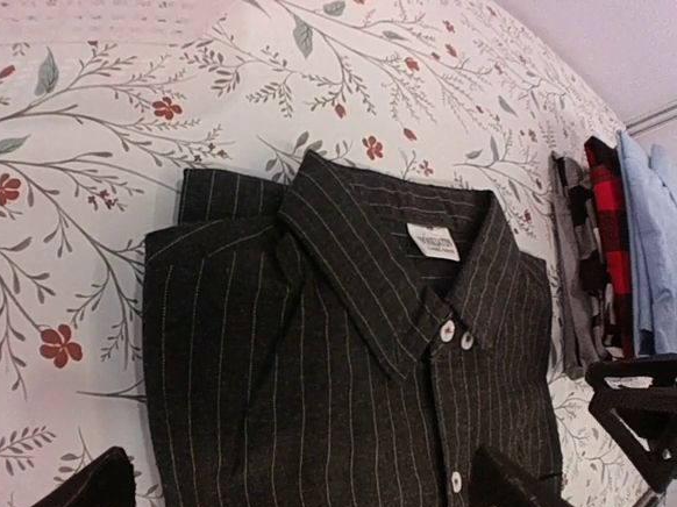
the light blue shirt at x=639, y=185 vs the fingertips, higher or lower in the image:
Higher
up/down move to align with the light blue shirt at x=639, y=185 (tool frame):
Up 5 centimeters
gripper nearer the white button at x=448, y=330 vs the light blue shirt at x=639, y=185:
The white button
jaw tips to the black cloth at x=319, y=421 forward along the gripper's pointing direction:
5 centimeters
